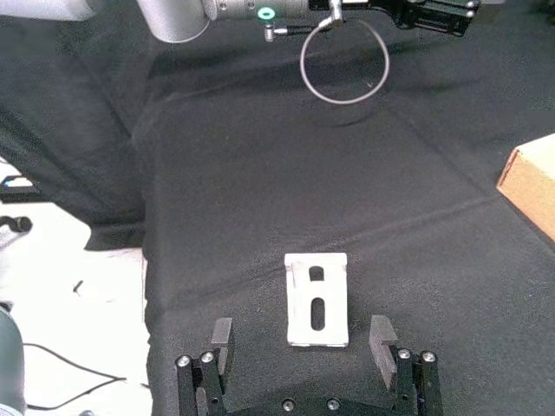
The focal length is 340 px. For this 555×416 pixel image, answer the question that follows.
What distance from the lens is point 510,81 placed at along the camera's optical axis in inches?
13.73

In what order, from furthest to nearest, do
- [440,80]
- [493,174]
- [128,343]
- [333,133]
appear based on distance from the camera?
[128,343] → [440,80] → [333,133] → [493,174]

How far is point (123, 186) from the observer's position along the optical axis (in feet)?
3.578

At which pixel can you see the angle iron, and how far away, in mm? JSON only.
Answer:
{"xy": [318, 299], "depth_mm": 218}

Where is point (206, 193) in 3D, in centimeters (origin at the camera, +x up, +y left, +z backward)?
(1.3, 6.1, -29.7)

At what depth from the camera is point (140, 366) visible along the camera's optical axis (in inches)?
36.87

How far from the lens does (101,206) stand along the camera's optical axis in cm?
114.4

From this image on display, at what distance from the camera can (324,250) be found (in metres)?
0.246

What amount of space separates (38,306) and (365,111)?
4.054 ft

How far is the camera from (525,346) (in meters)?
0.189

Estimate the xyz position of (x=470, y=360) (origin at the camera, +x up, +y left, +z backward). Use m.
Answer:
(-0.085, -0.108, -0.188)

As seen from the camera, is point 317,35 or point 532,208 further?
point 317,35

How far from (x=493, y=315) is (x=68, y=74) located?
3.023 ft

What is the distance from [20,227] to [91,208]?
41.0 centimetres

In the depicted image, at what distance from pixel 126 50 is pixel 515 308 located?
2.824ft

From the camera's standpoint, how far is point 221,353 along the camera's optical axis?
14.0 centimetres

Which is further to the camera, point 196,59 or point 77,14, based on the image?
point 196,59

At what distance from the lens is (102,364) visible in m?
0.958
